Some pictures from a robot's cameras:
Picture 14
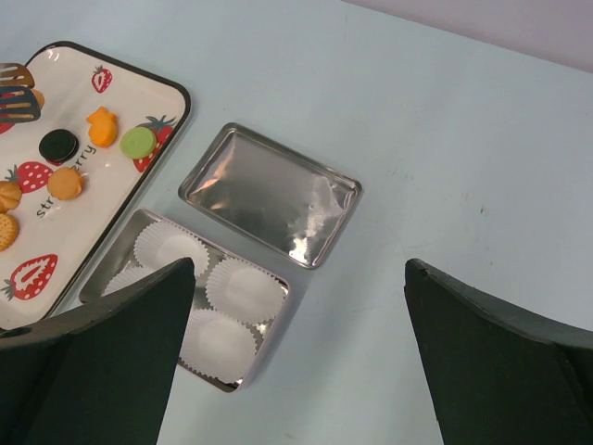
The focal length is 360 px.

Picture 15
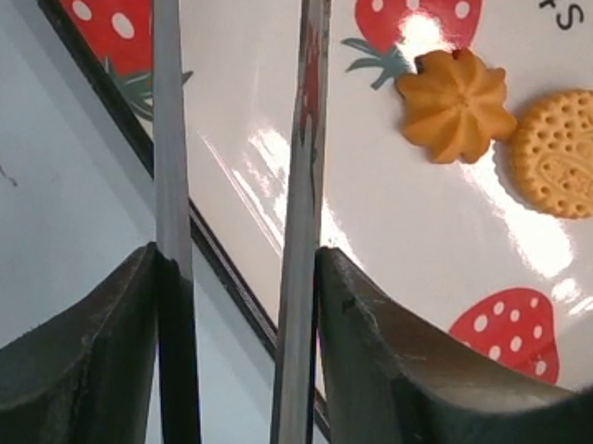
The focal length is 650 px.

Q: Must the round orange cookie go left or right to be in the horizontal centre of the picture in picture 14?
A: right
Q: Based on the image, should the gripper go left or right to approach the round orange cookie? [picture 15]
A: right
